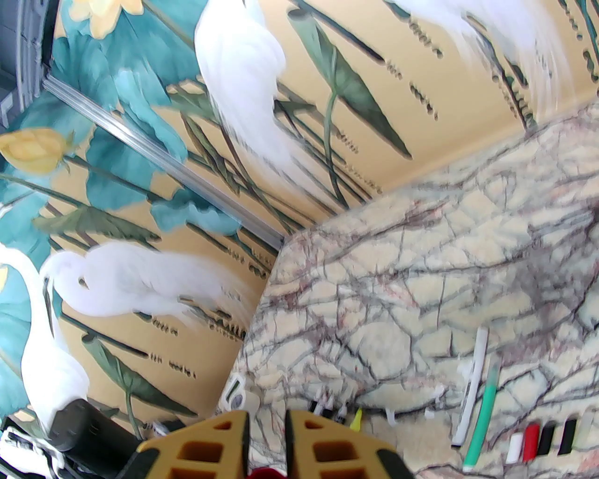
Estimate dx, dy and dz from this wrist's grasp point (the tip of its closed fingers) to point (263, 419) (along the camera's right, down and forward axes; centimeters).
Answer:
(-1.6, 29.0, 44.2)

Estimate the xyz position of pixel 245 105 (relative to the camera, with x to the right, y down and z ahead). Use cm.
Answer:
(-5.1, -28.6, 61.7)

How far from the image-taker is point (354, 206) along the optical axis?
75.3 cm

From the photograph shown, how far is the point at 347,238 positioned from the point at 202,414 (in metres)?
0.589

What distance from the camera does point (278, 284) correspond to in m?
0.814

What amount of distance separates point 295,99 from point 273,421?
1.988 feet

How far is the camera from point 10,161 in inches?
24.01

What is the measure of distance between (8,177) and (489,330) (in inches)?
41.74

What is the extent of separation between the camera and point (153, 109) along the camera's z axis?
71.3 centimetres

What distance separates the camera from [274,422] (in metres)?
0.505

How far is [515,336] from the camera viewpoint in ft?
0.837

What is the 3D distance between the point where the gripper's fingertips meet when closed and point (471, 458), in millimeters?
287

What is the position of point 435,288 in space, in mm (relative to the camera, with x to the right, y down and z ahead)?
(236, 65, 401)

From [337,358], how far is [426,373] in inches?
6.95

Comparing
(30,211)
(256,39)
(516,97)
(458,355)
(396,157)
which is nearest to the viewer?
(458,355)

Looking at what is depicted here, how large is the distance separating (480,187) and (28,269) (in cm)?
97.0

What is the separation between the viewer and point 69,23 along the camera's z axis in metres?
0.513

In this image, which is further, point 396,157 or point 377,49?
point 396,157

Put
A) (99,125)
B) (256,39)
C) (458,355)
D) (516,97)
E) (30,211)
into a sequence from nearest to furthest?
(458,355) → (516,97) → (256,39) → (30,211) → (99,125)

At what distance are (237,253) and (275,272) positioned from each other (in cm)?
13.9

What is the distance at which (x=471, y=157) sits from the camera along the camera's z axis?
0.464m

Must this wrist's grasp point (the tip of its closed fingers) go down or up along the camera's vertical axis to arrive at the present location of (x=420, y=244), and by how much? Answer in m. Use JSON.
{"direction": "up", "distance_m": 0.045}

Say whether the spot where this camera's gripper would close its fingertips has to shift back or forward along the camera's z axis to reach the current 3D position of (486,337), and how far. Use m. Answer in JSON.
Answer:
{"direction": "forward", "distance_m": 0.194}

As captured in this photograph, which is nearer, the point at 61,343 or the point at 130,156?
the point at 61,343

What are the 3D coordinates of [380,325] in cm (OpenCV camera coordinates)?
(17.0, 12.8, 45.5)

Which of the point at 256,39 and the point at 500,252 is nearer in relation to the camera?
the point at 500,252

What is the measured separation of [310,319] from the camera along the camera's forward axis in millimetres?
613
